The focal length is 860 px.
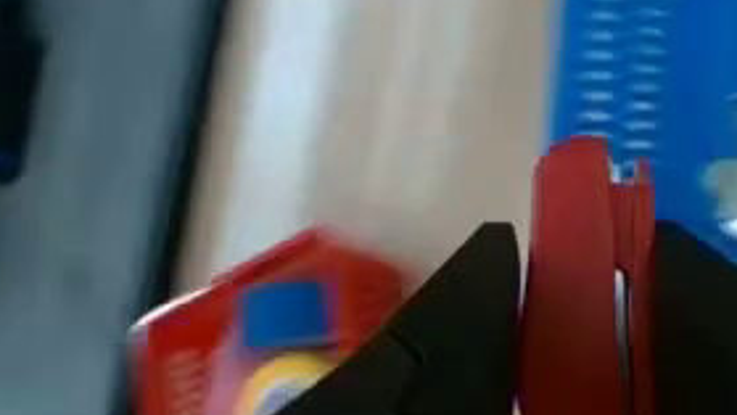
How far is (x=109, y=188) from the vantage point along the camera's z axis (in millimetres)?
1818

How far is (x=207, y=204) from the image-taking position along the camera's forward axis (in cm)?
53.0

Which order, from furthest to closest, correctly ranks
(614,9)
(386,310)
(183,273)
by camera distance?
(183,273) > (386,310) > (614,9)

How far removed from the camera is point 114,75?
184.5 cm

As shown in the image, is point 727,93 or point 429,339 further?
point 727,93

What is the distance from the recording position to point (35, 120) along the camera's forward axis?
200.4 centimetres

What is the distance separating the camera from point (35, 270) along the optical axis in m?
1.931

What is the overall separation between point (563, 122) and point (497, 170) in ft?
0.296

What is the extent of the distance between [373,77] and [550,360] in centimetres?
35.7

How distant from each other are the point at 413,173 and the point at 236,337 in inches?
4.36

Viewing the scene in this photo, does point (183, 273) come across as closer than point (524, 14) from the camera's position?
No

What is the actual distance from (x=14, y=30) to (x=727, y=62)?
1.965m

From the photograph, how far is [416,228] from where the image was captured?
1.339 feet

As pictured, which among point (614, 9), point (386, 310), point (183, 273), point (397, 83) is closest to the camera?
point (614, 9)

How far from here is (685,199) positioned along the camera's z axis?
0.996 feet

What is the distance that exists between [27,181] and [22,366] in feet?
1.277

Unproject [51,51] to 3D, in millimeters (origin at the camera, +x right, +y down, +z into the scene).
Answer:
(-698, -352, 1994)

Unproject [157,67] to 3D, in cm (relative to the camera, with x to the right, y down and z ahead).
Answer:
(-41.7, -28.4, 177.0)

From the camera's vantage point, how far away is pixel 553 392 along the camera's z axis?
87 millimetres

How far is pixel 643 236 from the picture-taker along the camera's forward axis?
94mm

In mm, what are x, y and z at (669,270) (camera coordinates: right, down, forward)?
(31, 7, 87)

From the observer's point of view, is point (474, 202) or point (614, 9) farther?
point (474, 202)

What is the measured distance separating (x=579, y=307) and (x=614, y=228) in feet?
0.037
